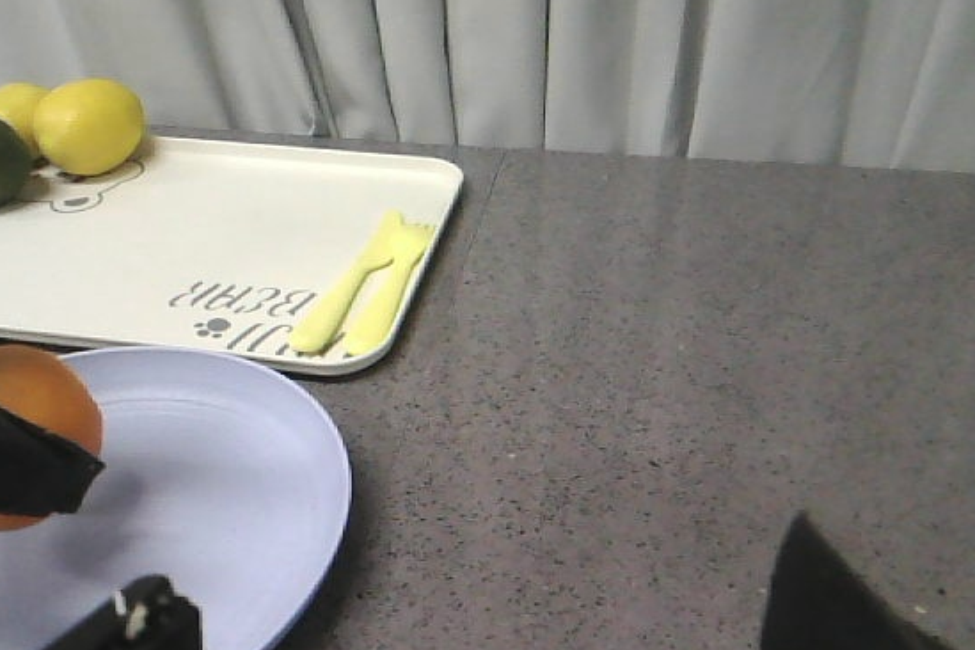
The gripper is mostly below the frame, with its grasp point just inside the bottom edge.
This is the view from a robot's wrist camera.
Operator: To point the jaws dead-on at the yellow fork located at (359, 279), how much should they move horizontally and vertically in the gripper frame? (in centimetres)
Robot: Move the gripper 6.7cm to the left and 5.3cm down.
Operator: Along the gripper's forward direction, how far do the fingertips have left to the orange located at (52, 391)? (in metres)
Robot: Close to 0.222m.
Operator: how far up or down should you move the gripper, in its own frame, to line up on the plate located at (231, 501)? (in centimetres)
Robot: The gripper's vertical error to the plate located at (231, 501), expressed in its own frame, is 11.3cm down.
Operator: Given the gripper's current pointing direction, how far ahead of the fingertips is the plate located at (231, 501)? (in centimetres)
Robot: It's 25.2cm.
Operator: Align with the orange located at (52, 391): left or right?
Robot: left
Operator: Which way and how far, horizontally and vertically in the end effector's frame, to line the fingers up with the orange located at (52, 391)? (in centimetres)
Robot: To center the orange located at (52, 391) on the tool axis, the gripper moves 16.3cm to the left and 5.0cm down.
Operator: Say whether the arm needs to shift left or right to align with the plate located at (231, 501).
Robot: Easy: left.
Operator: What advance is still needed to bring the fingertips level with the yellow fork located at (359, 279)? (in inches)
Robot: It's 16.9in.
